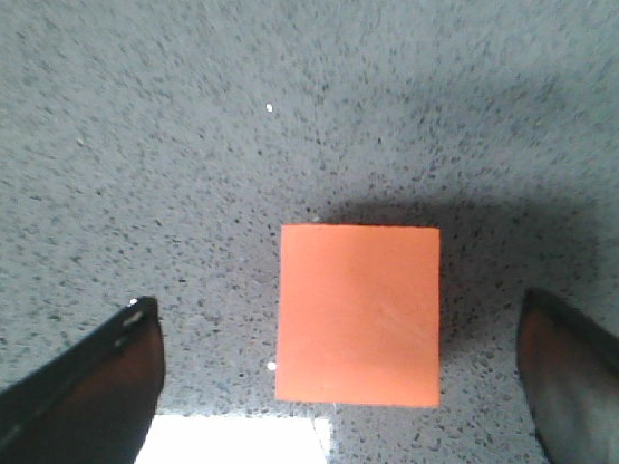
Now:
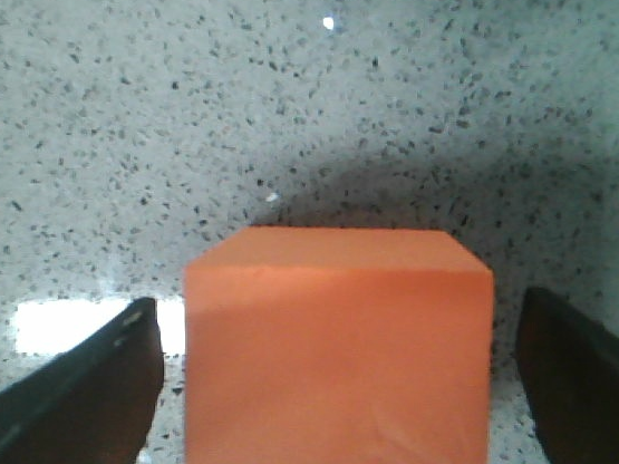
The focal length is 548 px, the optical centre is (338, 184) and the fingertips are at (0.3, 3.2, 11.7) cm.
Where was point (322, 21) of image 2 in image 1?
[348, 117]
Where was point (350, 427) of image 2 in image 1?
[366, 308]
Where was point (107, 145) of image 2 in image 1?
[217, 187]
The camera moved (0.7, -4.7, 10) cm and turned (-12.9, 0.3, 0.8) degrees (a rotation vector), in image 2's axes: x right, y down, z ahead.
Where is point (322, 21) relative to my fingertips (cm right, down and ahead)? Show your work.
In image 1: (348, 117)
Lens distortion: small
Without the rotation = (348, 117) rotated by (12.9, -0.3, -0.8) degrees = (344, -14)
Parallax in y = -14 − 21 = -35 px
Pixels from centre = -14 − 184 = -198 px
Depth = (focal length × move down − pixels from centre × move ahead) / parallax = (548 × (-4.7) − (-198) × 10) / (-35) = (-2575.6 − (-1980)) / (-35) = -595.6 / (-35) = 17.0 cm
Right of the camera = (x − centre x) × depth / focal length = (322 − 338) × 17.0 / 548 = -0.5 cm
Down from the camera = (y − centre y) × depth / focal length = (21 − 184) × 17.0 / 548 = -5.1 cm
From the fingertips = (right, down, depth) − fingertips = (-0.5, -5.1, 17.0) − (0.3, 3.2, 11.7) = (-0.8, -8.3, 5.3) cm
Between the fingers? no
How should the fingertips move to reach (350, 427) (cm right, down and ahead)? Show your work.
In image 1: (366, 308)
Lens distortion: small
Without the rotation = (366, 308) rotated by (12.9, -0.3, -0.8) degrees = (363, 182)
Parallax in y = 182 − 427 = -245 px
Pixels from centre = 182 − 184 = -2 px
Depth = (focal length × move down − pixels from centre × move ahead) / parallax = (548 × (-4.7) − (-2) × 10) / (-245) = (-2575.6 − (-20)) / (-245) = -2555.6 / (-245) = 10.4 cm
Right of the camera = (x − centre x) × depth / focal length = (350 − 338) × 10.4 / 548 = 0.2 cm
Down from the camera = (y − centre y) × depth / focal length = (427 − 184) × 10.4 / 548 = 4.6 cm
From the fingertips = (right, down, depth) − fingertips = (0.2, 4.6, 10.4) − (0.3, 3.2, 11.7) = (-0.1, 1.4, -1.3) cm
Between the fingers? yes
